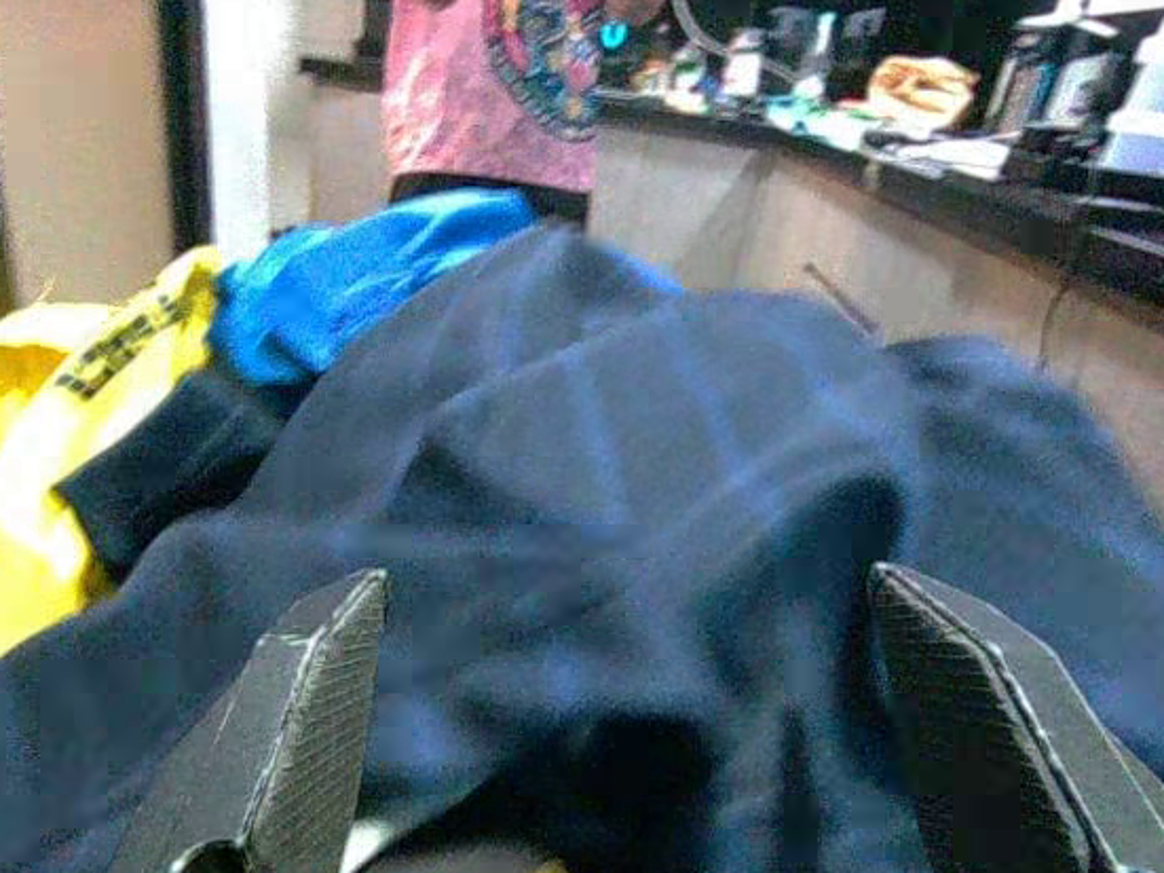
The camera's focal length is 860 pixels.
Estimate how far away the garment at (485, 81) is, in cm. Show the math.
Real span ≈ 33.1 cm
Endpoints: (384, 76), (593, 88)
Span in the image = √((593 − 384)² + (88 − 76)²) = 209 px
Distance = focal length × real span / span in the image = 860 × 33.1 / 209 = 136.2 cm
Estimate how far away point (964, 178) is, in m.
1.064
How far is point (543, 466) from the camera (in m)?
0.149
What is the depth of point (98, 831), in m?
0.139
